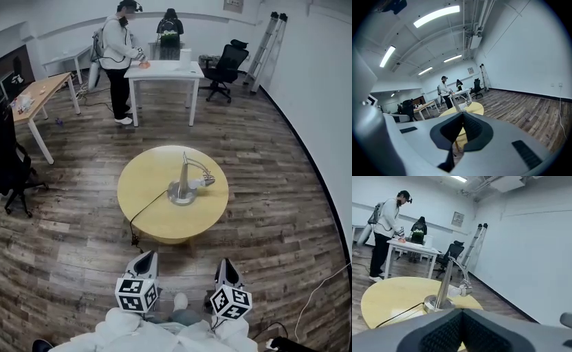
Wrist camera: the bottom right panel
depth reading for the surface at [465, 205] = 14.5 feet
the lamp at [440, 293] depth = 1.7 feet
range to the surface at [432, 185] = 12.4 feet
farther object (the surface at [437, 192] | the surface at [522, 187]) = the surface at [437, 192]
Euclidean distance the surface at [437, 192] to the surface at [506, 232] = 10.1 feet
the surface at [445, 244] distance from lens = 15.0 feet
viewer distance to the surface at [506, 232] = 9.6 feet
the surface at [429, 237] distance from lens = 6.9 feet
